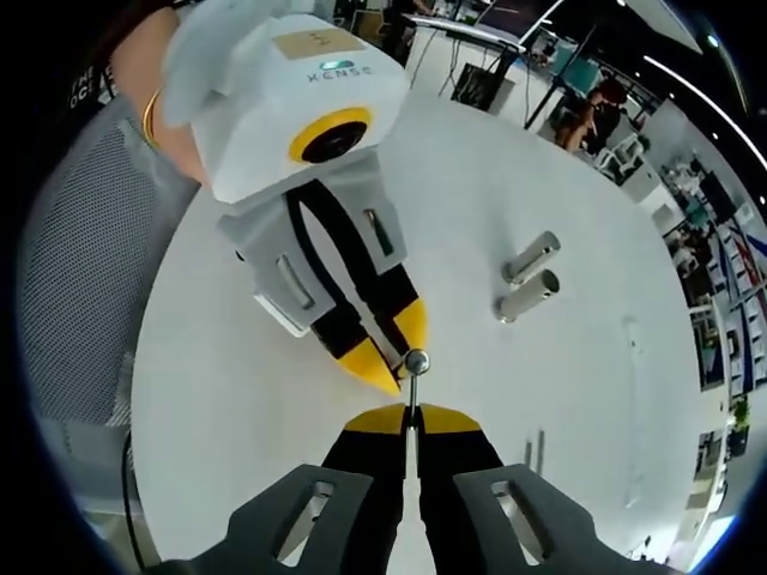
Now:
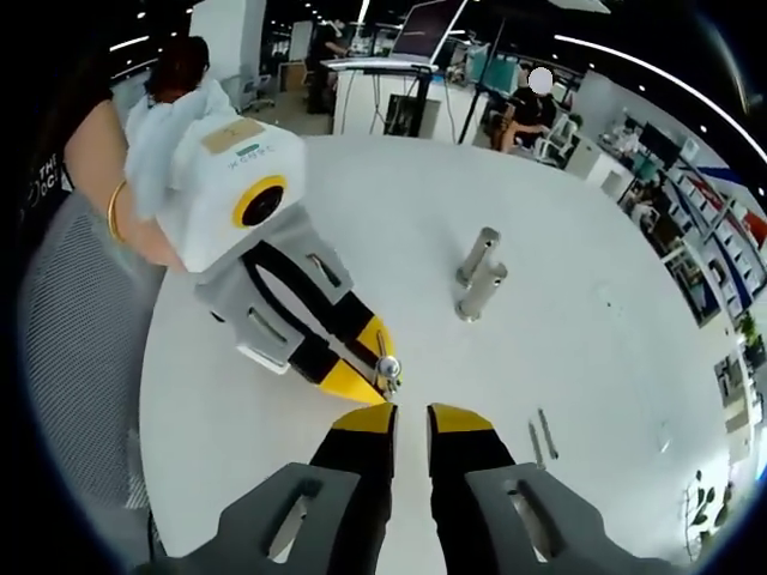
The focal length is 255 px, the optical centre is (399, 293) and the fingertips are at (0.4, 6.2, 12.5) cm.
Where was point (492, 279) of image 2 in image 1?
[543, 291]
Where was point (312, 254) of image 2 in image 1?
[369, 210]
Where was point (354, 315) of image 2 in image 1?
[397, 292]
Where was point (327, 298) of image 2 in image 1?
[374, 266]
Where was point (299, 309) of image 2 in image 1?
[337, 270]
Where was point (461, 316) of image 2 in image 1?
[497, 315]
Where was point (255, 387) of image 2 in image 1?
[269, 345]
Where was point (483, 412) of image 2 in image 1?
[474, 415]
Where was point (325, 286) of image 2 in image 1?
[374, 252]
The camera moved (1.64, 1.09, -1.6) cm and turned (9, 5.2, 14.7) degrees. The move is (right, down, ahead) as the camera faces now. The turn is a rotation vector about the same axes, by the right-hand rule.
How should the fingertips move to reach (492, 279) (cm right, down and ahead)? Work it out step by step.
Same point in image 1: (543, 291)
Lens distortion: too large to triangulate
Depth ≈ 18.7 cm
Right of the camera ≈ 7.2 cm
Down from the camera ≈ -1.0 cm
Offset = (right, down, depth) - fingertips = (7.2, -1.0, 18.7) - (0.4, 6.2, 12.5) = (6.8, -7.2, 6.2) cm
Would the fingertips close on that exact spot? no
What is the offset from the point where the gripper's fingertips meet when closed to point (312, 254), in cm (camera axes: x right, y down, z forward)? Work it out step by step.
Same point in image 1: (369, 210)
Lens distortion: too large to triangulate
Depth ≈ 14.4 cm
Right of the camera ≈ -5.2 cm
Down from the camera ≈ -2.3 cm
Offset = (right, down, depth) - fingertips = (-5.2, -2.3, 14.4) - (0.4, 6.2, 12.5) = (-5.6, -8.5, 1.9) cm
Would the fingertips close on that exact spot? no
